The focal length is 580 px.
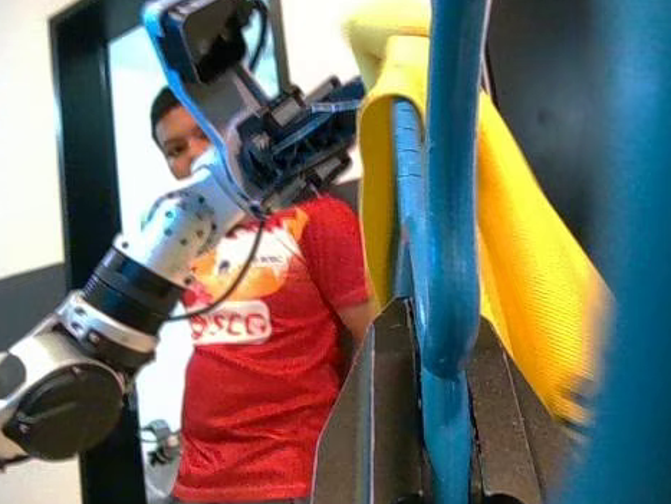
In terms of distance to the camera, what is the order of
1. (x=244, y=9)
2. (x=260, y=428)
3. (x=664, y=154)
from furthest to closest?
(x=260, y=428)
(x=244, y=9)
(x=664, y=154)

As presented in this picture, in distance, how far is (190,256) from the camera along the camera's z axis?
0.412 meters

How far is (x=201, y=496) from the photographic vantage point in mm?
978

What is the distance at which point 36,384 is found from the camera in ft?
1.224

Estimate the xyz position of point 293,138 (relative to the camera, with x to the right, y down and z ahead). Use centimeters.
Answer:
(-2.6, -7.1, 36.1)

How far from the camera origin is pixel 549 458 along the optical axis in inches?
2.63

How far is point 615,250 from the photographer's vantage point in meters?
0.059

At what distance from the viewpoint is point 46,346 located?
0.388 m

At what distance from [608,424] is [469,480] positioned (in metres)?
0.016

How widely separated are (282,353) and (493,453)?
91.7 centimetres

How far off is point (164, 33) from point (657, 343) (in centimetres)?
32.9

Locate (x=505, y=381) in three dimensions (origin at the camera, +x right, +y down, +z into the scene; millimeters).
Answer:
(22, 17, 74)

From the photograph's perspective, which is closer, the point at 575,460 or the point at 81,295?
the point at 575,460

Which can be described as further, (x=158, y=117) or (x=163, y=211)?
(x=158, y=117)

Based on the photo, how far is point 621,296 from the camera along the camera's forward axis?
5.9cm

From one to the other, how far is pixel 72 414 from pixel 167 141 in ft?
2.427

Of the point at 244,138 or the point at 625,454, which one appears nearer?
the point at 625,454

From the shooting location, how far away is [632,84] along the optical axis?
6.3cm

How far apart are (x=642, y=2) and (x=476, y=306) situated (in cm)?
3.9

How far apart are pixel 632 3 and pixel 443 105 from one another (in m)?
0.025

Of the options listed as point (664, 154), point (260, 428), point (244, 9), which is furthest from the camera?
point (260, 428)

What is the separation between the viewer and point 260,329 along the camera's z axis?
0.966 metres

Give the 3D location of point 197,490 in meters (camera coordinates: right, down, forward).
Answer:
(-0.225, 0.390, 0.980)
